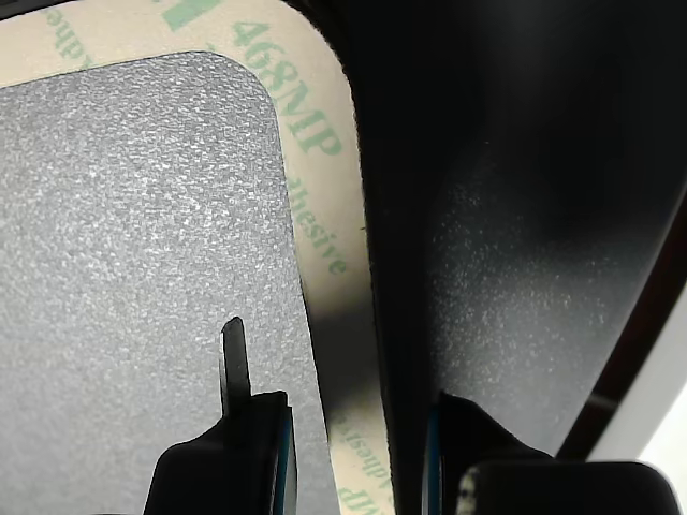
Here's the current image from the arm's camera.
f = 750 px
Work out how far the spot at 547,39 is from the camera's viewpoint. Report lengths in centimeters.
12.3 cm
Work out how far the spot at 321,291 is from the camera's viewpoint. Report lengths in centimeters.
11.4 cm
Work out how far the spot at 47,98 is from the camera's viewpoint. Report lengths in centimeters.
13.3 cm
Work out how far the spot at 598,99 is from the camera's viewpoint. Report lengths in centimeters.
12.8 cm
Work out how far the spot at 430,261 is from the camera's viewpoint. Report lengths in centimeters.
14.8 cm
